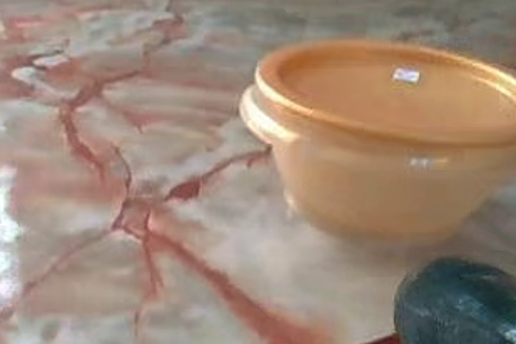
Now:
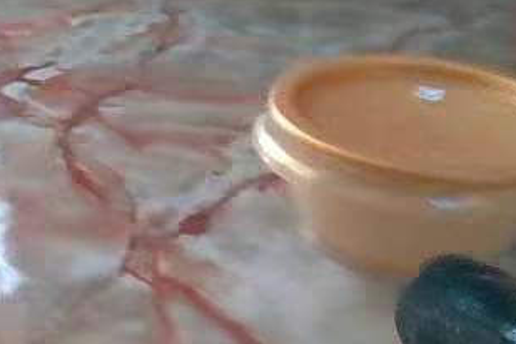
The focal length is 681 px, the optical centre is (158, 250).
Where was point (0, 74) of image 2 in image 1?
[11, 60]
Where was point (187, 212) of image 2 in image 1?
[179, 181]
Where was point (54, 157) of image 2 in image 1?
[57, 131]
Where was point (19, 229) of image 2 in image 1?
[21, 190]
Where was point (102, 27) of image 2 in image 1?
[110, 22]
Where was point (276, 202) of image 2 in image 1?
[263, 174]
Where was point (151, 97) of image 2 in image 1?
[152, 83]
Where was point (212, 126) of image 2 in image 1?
[209, 109]
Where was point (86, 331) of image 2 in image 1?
[78, 274]
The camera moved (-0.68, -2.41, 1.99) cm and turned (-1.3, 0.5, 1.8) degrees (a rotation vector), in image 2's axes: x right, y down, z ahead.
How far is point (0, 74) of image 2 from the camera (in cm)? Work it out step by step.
Same point in image 1: (11, 60)
Lens distortion: small
Without the rotation = (11, 60) rotated by (1.3, -0.5, -1.8) degrees = (-2, 48)
Disparity in y = 48 - 74 = -26 px
Pixels from centre = 48 - 250 = -202 px
Depth = (focal length · move down - pixels from centre · move ahead) / disparity = (681 · (-2.41) - (-202) · 1.99) / (-26) = (-1641.21 - (-401.98)) / (-26) = -1239.23 / (-26) = 47.7 cm
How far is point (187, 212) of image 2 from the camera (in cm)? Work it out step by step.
Same point in image 1: (179, 181)
Lens distortion: small
Without the rotation = (179, 181) rotated by (1.3, -0.5, -1.8) degrees = (171, 165)
Disparity in y = 165 - 212 = -47 px
Pixels from centre = 165 - 250 = -85 px
Depth = (focal length · move down - pixels from centre · move ahead) / disparity = (681 · (-2.41) - (-85) · 1.99) / (-47) = (-1641.21 - (-169.15)) / (-47) = -1472.06 / (-47) = 31.3 cm
